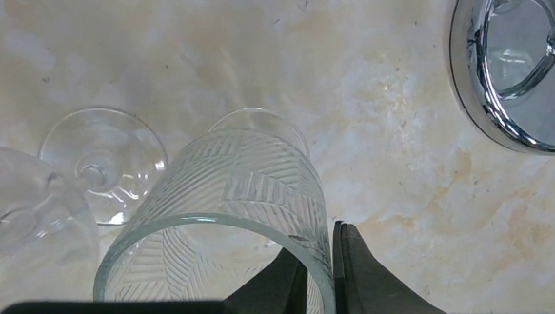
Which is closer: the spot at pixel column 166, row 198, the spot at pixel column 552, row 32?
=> The spot at pixel column 166, row 198
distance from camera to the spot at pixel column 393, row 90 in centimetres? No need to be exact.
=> 25 centimetres
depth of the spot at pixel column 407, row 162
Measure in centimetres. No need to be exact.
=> 26 centimetres
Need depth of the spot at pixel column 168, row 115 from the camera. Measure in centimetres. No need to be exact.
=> 24 centimetres
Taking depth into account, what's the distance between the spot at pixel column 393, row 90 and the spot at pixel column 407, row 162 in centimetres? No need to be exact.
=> 5 centimetres
